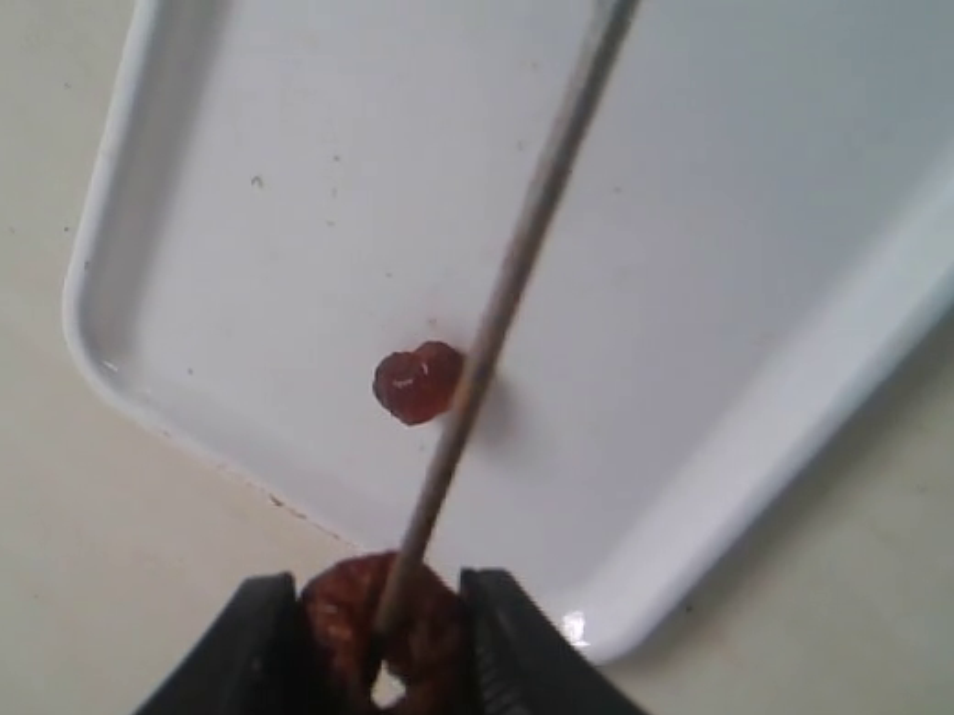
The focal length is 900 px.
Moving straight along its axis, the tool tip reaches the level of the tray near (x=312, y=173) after 13.8 centimetres.
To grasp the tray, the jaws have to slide left.
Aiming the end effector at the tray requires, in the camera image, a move up.
